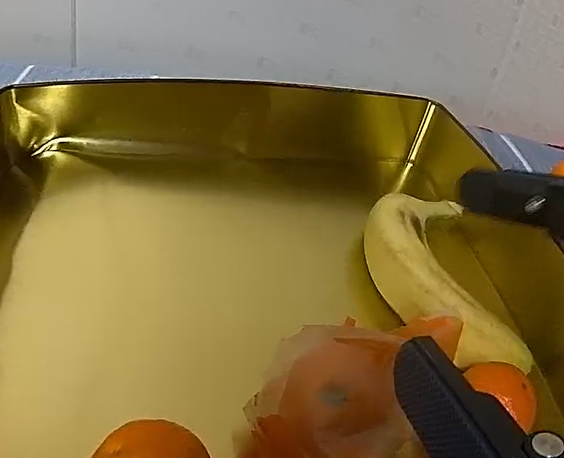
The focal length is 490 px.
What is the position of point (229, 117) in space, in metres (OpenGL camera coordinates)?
(-0.030, 0.065, -0.280)

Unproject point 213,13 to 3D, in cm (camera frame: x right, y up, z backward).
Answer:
(-5.2, 17.8, -37.6)

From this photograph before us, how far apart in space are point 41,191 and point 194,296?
0.106 metres

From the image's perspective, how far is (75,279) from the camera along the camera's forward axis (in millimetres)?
208

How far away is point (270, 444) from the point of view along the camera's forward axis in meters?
0.150

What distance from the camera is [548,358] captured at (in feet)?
0.729

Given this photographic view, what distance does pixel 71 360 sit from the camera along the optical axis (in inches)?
7.08

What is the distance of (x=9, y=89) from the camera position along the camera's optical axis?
0.223m

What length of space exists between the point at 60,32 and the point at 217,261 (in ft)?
0.929

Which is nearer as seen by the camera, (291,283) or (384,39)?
(291,283)

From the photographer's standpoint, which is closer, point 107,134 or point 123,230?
point 123,230

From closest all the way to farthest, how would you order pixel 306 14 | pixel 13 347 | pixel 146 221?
1. pixel 13 347
2. pixel 146 221
3. pixel 306 14

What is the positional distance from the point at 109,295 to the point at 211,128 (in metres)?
0.122

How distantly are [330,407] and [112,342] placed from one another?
0.098 metres

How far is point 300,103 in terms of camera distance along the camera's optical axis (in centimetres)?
28.6

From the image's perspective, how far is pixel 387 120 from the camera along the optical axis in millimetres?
307

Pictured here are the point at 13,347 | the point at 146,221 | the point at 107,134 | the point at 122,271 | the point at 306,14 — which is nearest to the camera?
the point at 13,347

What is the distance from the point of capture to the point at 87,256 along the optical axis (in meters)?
0.219

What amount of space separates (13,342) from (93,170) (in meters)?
0.119

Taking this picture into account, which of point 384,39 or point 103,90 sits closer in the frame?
point 103,90

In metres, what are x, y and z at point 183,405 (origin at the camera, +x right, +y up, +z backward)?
(-0.036, -0.069, -0.179)

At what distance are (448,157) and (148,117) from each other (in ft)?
0.620

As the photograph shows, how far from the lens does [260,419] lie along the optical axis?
0.507 feet
